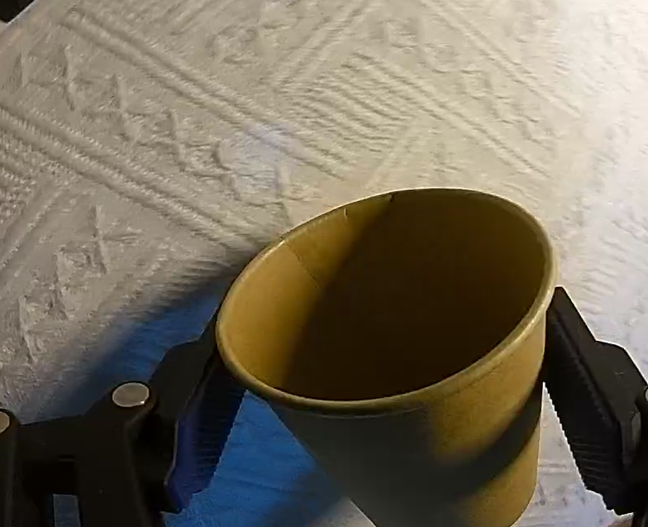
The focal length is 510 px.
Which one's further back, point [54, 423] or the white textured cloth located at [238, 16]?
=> The white textured cloth located at [238, 16]
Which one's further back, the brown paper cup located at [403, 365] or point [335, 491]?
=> Point [335, 491]
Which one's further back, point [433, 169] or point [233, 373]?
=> Point [433, 169]
